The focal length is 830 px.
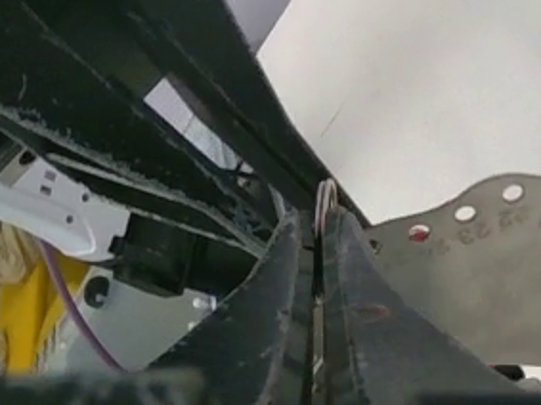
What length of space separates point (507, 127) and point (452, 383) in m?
0.43

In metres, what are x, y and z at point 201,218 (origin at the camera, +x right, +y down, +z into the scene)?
(-0.016, 0.004, 0.206)

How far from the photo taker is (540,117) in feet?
1.52

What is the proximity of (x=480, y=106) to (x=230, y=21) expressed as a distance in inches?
14.59

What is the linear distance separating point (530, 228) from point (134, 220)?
0.53 metres

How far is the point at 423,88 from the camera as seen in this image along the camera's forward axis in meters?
0.58

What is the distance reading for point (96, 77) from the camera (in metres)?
0.16

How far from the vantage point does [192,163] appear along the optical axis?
0.18 metres

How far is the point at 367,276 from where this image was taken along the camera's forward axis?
10.8cm

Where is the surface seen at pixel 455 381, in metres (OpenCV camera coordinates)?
(0.017, 0.016, 0.076)

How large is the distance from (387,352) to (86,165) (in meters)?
0.12

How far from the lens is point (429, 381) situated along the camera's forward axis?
76mm

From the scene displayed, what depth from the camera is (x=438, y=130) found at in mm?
547

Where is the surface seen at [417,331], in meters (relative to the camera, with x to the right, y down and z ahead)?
(0.016, 0.014, 0.090)

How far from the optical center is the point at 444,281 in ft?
0.58

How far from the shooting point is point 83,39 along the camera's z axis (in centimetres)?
16.4

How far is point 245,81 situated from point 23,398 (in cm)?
14.6
